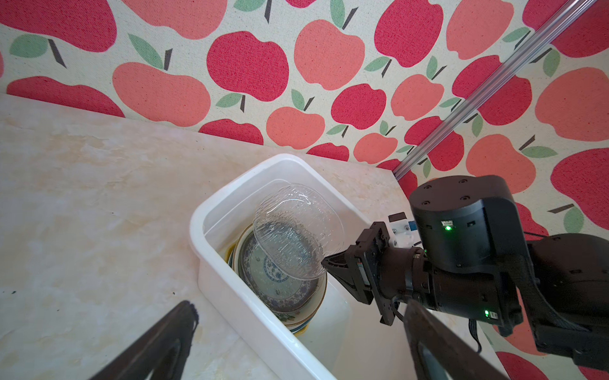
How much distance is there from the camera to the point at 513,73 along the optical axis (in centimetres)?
65.6

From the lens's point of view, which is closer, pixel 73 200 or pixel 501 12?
pixel 73 200

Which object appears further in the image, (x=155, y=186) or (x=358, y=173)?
(x=358, y=173)

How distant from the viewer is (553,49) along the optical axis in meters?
0.591

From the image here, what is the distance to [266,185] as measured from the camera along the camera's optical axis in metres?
0.389

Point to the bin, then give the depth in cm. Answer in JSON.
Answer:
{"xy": [282, 158], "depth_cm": 37.1}

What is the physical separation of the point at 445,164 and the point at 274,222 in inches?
28.13

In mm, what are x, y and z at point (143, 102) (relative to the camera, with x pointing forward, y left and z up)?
(479, 367, 188)

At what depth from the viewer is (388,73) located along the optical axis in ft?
1.979

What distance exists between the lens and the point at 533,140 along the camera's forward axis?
2.014 feet

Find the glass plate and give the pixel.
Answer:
(295, 228)

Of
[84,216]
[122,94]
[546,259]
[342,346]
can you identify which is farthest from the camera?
[122,94]

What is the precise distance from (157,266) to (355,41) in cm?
60.3

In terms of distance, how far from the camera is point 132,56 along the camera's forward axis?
1.354ft

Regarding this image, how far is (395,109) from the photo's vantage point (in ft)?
2.321

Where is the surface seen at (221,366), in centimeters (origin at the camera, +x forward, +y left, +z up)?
(32.1, 12.4, -24.5)

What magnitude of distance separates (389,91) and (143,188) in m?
0.675

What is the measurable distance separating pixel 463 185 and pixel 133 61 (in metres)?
0.580

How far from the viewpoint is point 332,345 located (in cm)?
41.2
